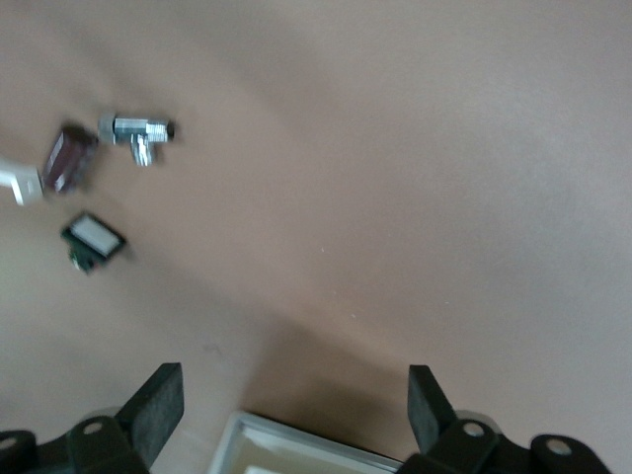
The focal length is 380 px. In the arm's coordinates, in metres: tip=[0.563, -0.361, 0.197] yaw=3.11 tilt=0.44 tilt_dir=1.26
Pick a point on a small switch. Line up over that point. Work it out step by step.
Small switch: at (95, 239)
Spot straight below the gripper: (334, 201)
Error right in the picture ≈ -0.235 m
Error up in the picture ≈ -0.041 m
Picture right, in the arm's axes = (cos(yaw), sin(yaw)) = (cos(3.11), sin(3.11)) = (-1.000, 0.032)
Picture up, in the arm's axes = (-sin(yaw), cos(yaw)) = (-0.032, -1.000)
Move = error right × picture right + error up × picture up = -0.235 × (-1.000, 0.032) + (-0.041) × (-0.032, -1.000) = (0.236, 0.033) m
Target = tip + move = (0.563, -0.361) + (0.236, 0.033) = (0.799, -0.328) m
Distance to move = √(0.236² + 0.033²) = 0.238 m
Lined up before the move (within 0.02 m)? 0.238 ≥ 0.02, so no
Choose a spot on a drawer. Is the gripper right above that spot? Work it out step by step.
Drawer: at (297, 444)
Spot straight below the gripper: (334, 201)
Error right in the picture ≈ -0.048 m
Error up in the picture ≈ -0.345 m
Picture right, in the arm's axes = (cos(yaw), sin(yaw)) = (cos(3.11), sin(3.11)) = (-1.000, 0.032)
Picture up, in the arm's axes = (-sin(yaw), cos(yaw)) = (-0.032, -1.000)
Move = error right × picture right + error up × picture up = -0.048 × (-1.000, 0.032) + (-0.345) × (-0.032, -1.000) = (0.059, 0.343) m
Target = tip + move = (0.563, -0.361) + (0.059, 0.343) = (0.622, -0.018) m
Distance to move = √(0.059² + 0.343²) = 0.348 m
Lined up (within 0.02 m)? 0.348 ≥ 0.02, so no
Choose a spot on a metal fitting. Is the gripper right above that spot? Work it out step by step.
Metal fitting: at (138, 133)
Spot straight below the gripper: (334, 201)
Error right in the picture ≈ -0.161 m
Error up in the picture ≈ 0.062 m
Picture right, in the arm's axes = (cos(yaw), sin(yaw)) = (cos(3.11), sin(3.11)) = (-1.000, 0.032)
Picture up, in the arm's axes = (-sin(yaw), cos(yaw)) = (-0.032, -1.000)
Move = error right × picture right + error up × picture up = -0.161 × (-1.000, 0.032) + 0.062 × (-0.032, -1.000) = (0.159, -0.067) m
Target = tip + move = (0.563, -0.361) + (0.159, -0.067) = (0.722, -0.428) m
Distance to move = √(0.159² + (-0.067)²) = 0.173 m
Lined up (within 0.02 m)? 0.173 ≥ 0.02, so no
